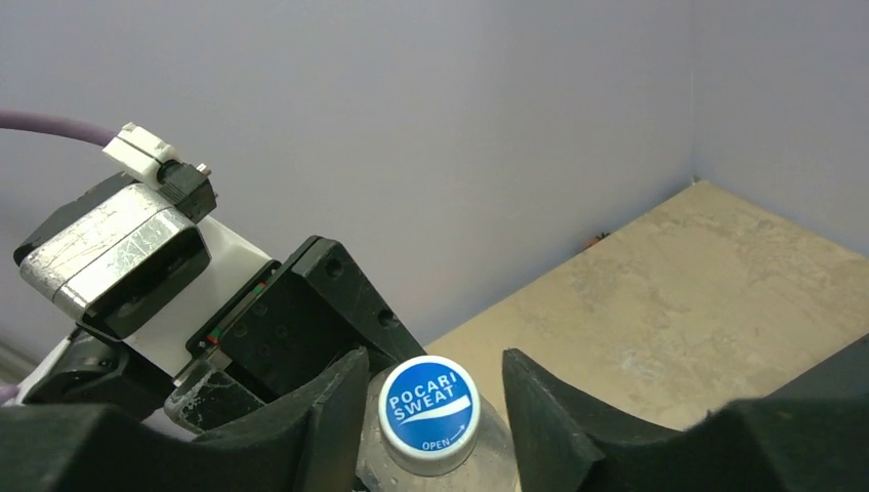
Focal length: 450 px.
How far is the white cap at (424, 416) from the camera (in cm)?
12.5
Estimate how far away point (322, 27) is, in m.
0.509
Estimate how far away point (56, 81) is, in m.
0.455
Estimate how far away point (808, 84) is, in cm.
56.0
